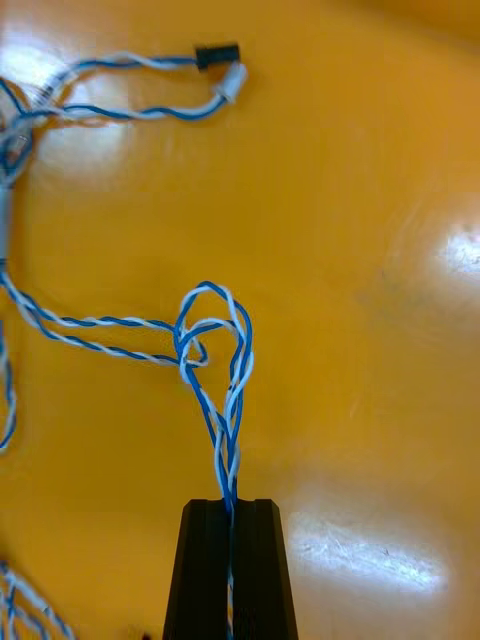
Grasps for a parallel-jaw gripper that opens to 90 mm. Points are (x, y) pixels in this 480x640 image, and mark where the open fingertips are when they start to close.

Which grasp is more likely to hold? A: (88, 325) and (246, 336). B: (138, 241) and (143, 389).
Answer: B

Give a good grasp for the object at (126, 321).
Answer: [[139, 360], [140, 274]]

